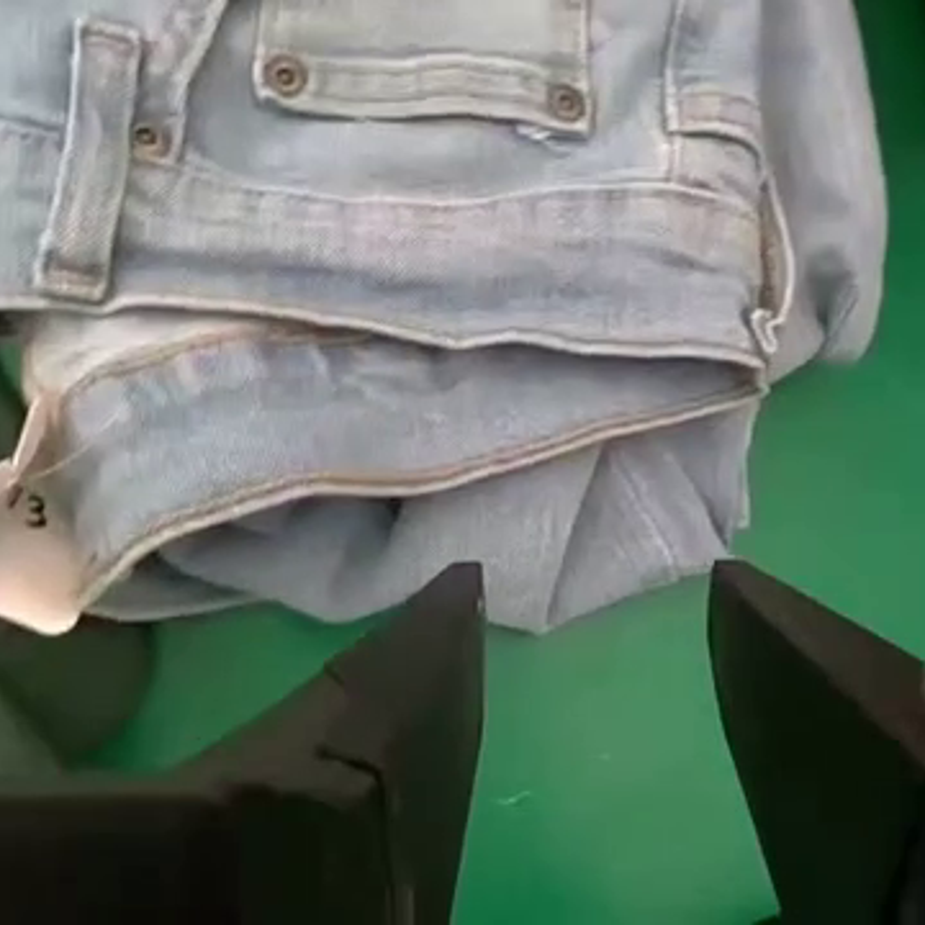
**Is the denim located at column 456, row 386 positioned to the left or right of the gripper in this frame?**
left

**Moving forward 5 in along where it's aimed, does the hand stay short of the denim?**
No.

